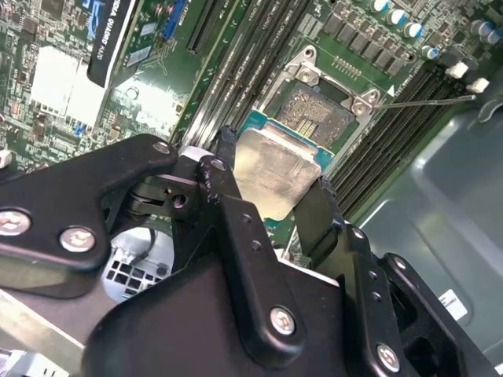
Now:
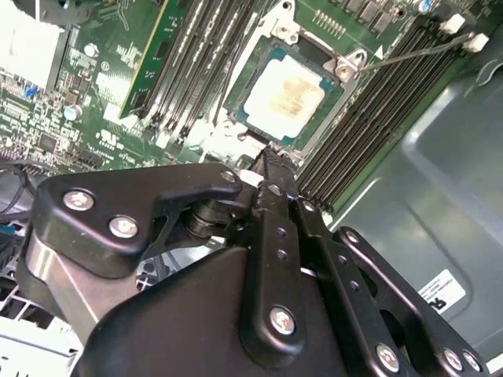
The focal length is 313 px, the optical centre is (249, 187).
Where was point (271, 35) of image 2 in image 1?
[295, 79]
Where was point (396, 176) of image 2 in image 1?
[405, 199]
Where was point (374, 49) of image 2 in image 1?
[386, 88]
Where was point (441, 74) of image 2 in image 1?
[446, 109]
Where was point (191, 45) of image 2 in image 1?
[223, 89]
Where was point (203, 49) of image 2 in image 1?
[234, 92]
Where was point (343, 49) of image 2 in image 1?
[358, 89]
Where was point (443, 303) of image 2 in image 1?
hidden
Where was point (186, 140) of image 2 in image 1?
hidden
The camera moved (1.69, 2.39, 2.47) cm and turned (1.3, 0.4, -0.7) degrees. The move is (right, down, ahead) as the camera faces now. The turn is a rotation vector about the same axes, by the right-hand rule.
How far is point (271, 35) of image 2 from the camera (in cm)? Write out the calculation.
In image 1: (295, 79)
Lens distortion: small
With the camera's turn undone = (295, 79) rotated by (-1.3, -0.4, 0.7) degrees = (294, 88)
Shift in y = 88 − 35 = 53 px
Pixels from centre = 88 − 187 = -99 px
Depth = (focal length × move down − pixels from centre × move ahead) / shift = (313 × 2.39 − (-99) × 2.47) / 53 = (748.07 − (-244.53)) / 53 = 992.6 / 53 = 18.7 cm
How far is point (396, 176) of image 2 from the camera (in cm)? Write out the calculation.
In image 1: (405, 199)
Lens distortion: small
With the camera's turn undone = (405, 199) rotated by (-1.3, -0.4, 0.7) degrees = (402, 208)
Shift in y = 208 − 176 = 32 px
Pixels from centre = 208 − 187 = 21 px
Depth = (focal length × move down − pixels from centre × move ahead) / shift = (313 × 2.39 − 21 × 2.47) / 32 = (748.07 − 51.87) / 32 = 696.2 / 32 = 21.8 cm
